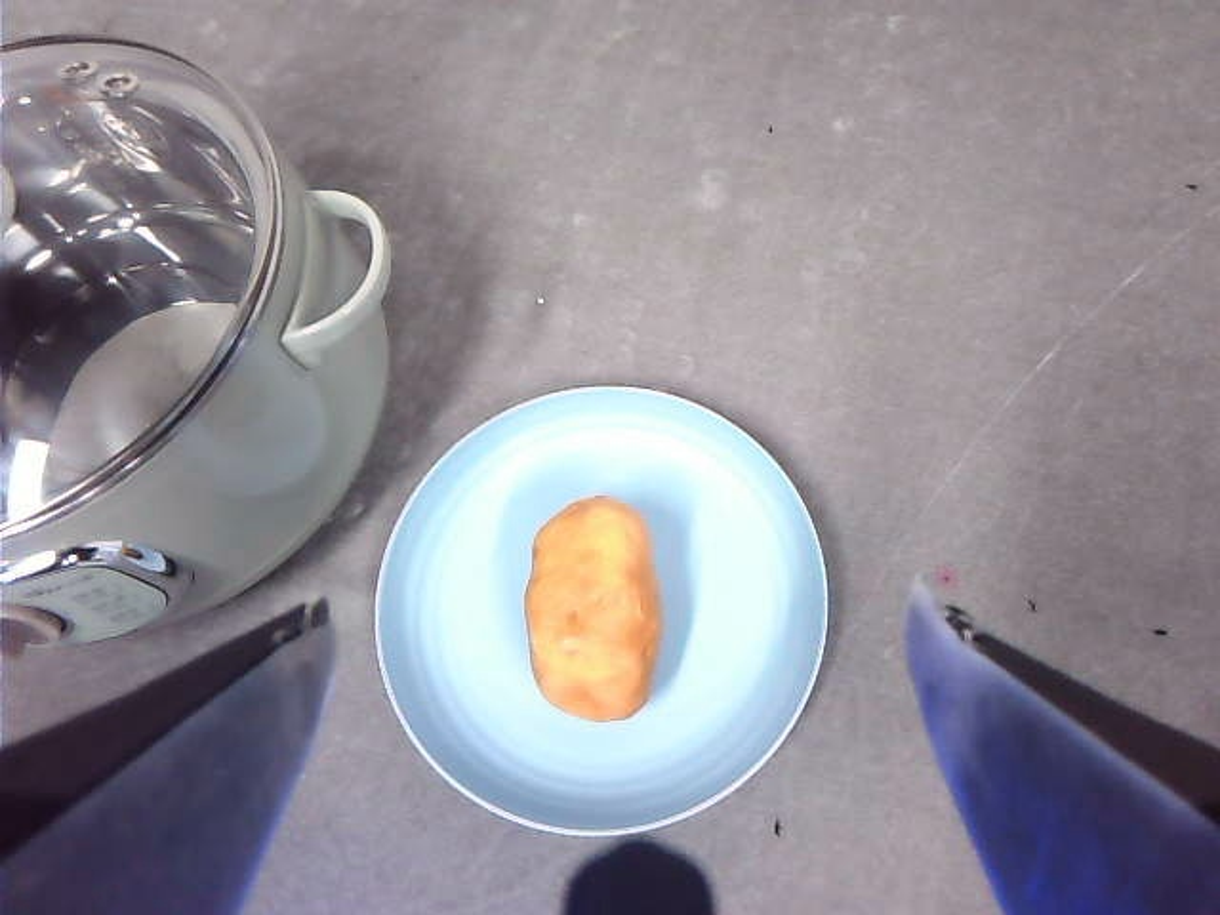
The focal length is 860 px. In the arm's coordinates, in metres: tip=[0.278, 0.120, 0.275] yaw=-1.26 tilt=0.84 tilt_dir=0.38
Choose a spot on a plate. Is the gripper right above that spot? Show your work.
Plate: pixel (734, 538)
Spot straight below the gripper: (665, 786)
Error right in the picture ≈ 0.034 m
Error up in the picture ≈ 0.109 m
Picture right, in the arm's axes = (cos(yaw), sin(yaw)) = (cos(-1.26), sin(-1.26)) = (0.306, -0.952)
Picture up, in the arm's axes = (-sin(yaw), cos(yaw)) = (0.952, 0.306)
Move = error right × picture right + error up × picture up = 0.034 × (0.306, -0.952) + 0.109 × (0.952, 0.306) = (0.114, 0.001) m
Goal = tip + move = (0.278, 0.120) + (0.114, 0.001) = (0.392, 0.121) m
Length of the move = √(0.114² + 0.001²) = 0.114 m
Lined up (within 0.02 m)? 0.114 ≥ 0.02, so no
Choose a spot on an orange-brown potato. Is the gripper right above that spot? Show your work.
Orange-brown potato: pixel (591, 591)
Spot straight below the gripper: (665, 786)
Error right in the picture ≈ -0.028 m
Error up in the picture ≈ 0.068 m
Picture right, in the arm's axes = (cos(yaw), sin(yaw)) = (cos(-1.26), sin(-1.26)) = (0.306, -0.952)
Picture up, in the arm's axes = (-sin(yaw), cos(yaw)) = (0.952, 0.306)
Move = error right × picture right + error up × picture up = -0.028 × (0.306, -0.952) + 0.068 × (0.952, 0.306) = (0.056, 0.047) m
Goal = tip + move = (0.278, 0.120) + (0.056, 0.047) = (0.334, 0.167) m
Length of the move = √(0.056² + 0.047²) = 0.073 m
Lined up (within 0.02 m)? 0.073 ≥ 0.02, so no
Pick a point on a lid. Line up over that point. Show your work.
Lid: pixel (138, 176)
Spot straight below the gripper: (665, 786)
Error right in the picture ≈ -0.247 m
Error up in the picture ≈ 0.265 m
Picture right, in the arm's axes = (cos(yaw), sin(yaw)) = (cos(-1.26), sin(-1.26)) = (0.306, -0.952)
Picture up, in the arm's axes = (-sin(yaw), cos(yaw)) = (0.952, 0.306)
Move = error right × picture right + error up × picture up = -0.247 × (0.306, -0.952) + 0.265 × (0.952, 0.306) = (0.177, 0.316) m
Goal = tip + move = (0.278, 0.120) + (0.177, 0.316) = (0.455, 0.436) m
Length of the move = √(0.177² + 0.316²) = 0.362 m
Already lined up (within 0.02 m)? 0.362 ≥ 0.02, so no
